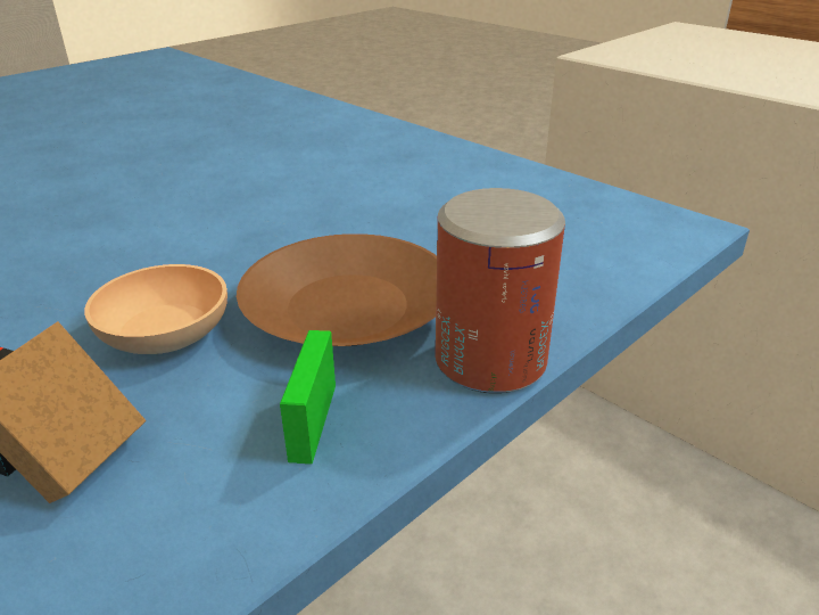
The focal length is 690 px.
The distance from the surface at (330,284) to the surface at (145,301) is 13.7 centimetres.
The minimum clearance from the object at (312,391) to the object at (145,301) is 8.1 centimetres.
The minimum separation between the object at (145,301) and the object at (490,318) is 14.7 centimetres.
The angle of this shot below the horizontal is 33°.
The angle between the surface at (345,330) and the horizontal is 0°.
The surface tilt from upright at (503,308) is 0°.
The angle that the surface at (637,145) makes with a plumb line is 0°.
